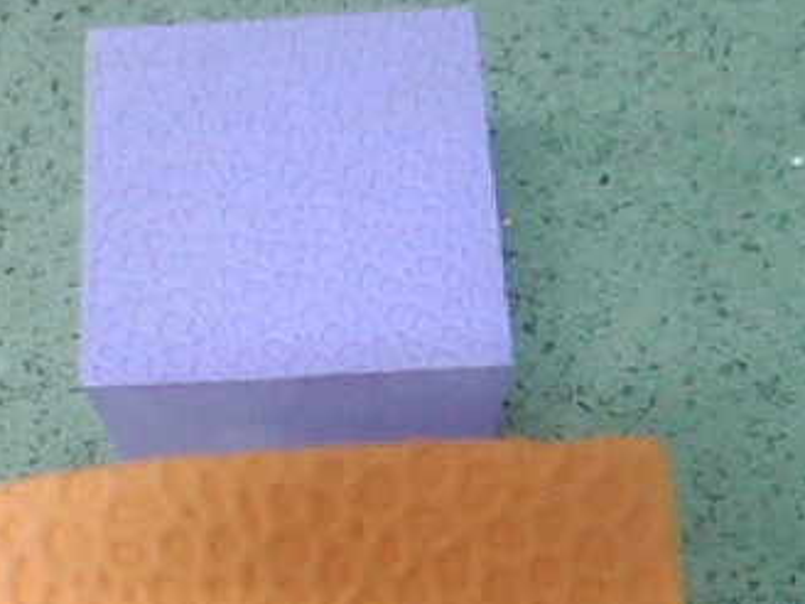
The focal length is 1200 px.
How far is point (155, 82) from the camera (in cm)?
18.4
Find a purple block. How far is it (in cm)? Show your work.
Location: (295, 281)
Endpoints: (84, 244), (498, 220)
Apparent size = √((498 - 84)² + (244 - 220)²) = 415 px
True size ≈ 6.0 cm
Distance from the camera = focal length × true size / apparent size = 1200 × 6.0 / 415 = 17.3 cm
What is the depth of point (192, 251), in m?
0.17
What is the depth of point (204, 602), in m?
0.09
